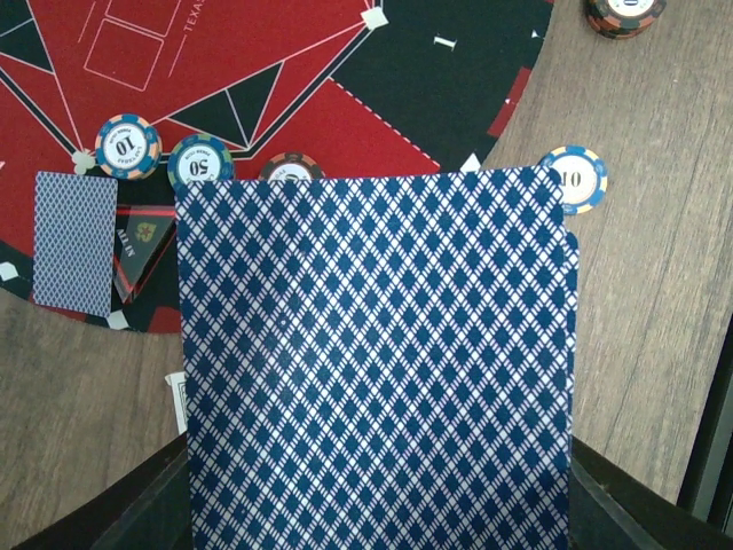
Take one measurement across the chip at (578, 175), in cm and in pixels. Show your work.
Physical size ≈ 3.8 cm
Endpoints: (564, 147), (594, 206)
Apparent size = √((594 − 564)² + (206 − 147)²) = 66 px
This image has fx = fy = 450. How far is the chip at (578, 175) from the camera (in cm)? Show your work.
Distance = focal length × physical size / apparent size = 450 × 3.8 / 66 = 25.9 cm
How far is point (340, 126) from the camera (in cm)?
27.1
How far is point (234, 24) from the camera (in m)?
0.279
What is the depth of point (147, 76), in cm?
28.5
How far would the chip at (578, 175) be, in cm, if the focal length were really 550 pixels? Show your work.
Distance = focal length × physical size / apparent size = 550 × 3.8 / 66 = 31.7 cm
